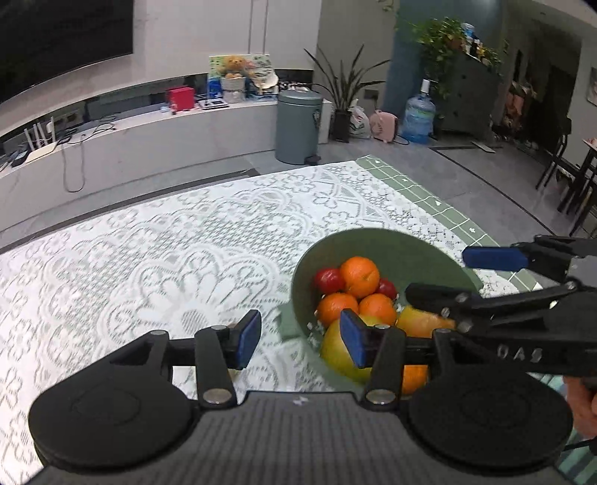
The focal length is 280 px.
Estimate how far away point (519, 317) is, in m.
0.092
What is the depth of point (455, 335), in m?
0.089
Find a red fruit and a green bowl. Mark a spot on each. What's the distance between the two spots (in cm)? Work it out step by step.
Red fruit: pixel (328, 280), depth ≈ 27.7 cm
Green bowl: pixel (405, 260), depth ≈ 31.2 cm
Offset across the image ≈ 9.7 cm
Depth offset = 31.2 − 27.7 = 3.5 cm
Straight-line distance = √(offset across the image² + depth offset²) = √(9.7² + 3.5²) = 10.3 cm
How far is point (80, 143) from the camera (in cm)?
98.3
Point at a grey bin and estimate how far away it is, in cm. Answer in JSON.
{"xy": [299, 108], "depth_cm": 131.1}
